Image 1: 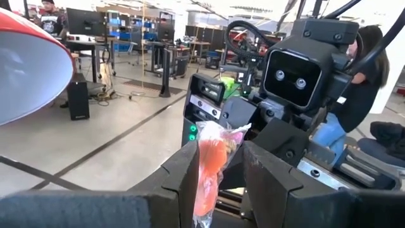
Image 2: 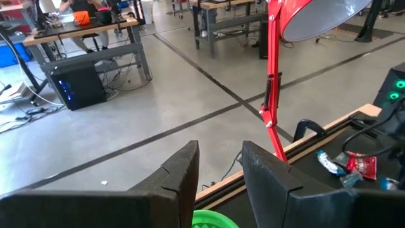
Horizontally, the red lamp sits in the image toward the right.
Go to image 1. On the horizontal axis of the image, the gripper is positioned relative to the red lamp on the right.
